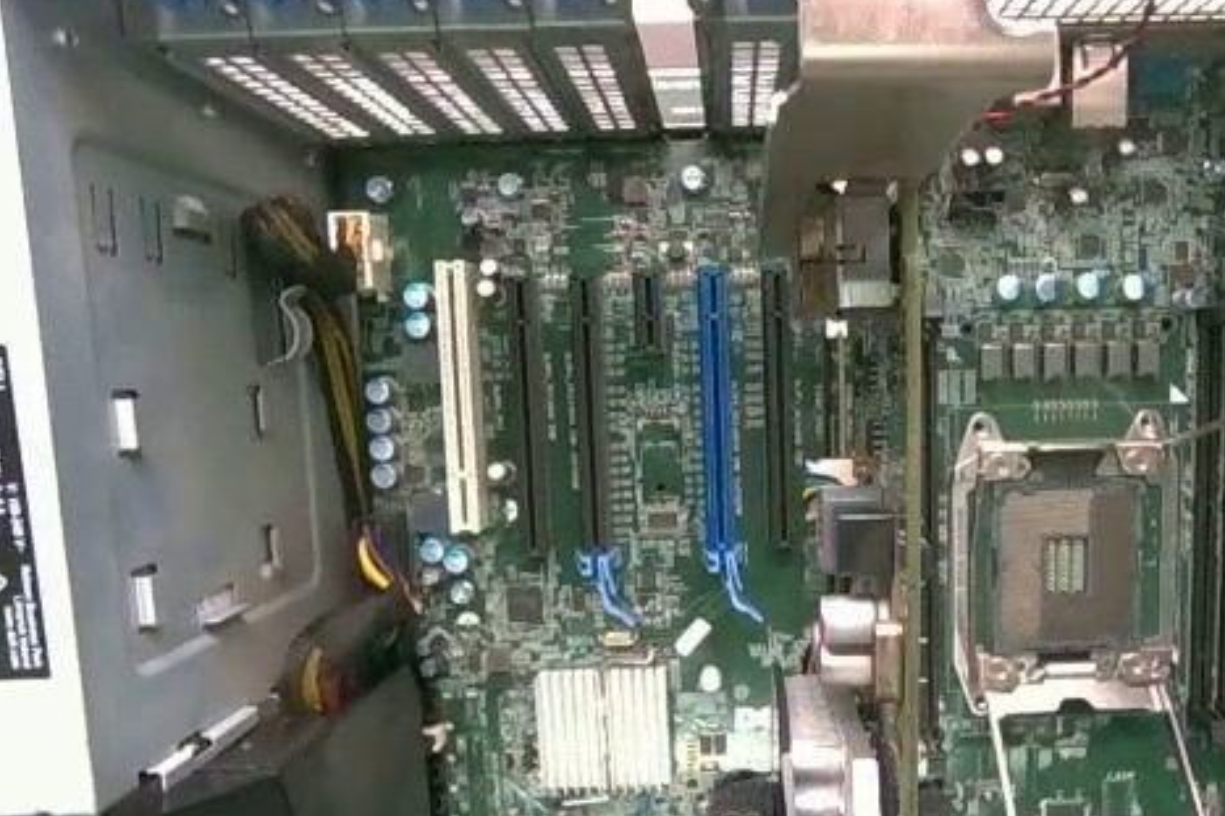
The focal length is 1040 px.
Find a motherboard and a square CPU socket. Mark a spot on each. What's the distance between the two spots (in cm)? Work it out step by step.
Motherboard: pixel (641, 449), depth: about 34.2 cm
Square CPU socket: pixel (1066, 539), depth: about 34.9 cm
Difference across the image: about 14.6 cm
Depth difference = 34.9 - 34.2 = 0.7 cm
Total distance = sqrt(difference across the image^2 + depth difference^2) = sqrt(14.6^2 + 0.7^2) = 14.6 cm
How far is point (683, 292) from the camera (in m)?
0.337
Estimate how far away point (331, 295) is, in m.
0.281
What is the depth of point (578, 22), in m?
0.223
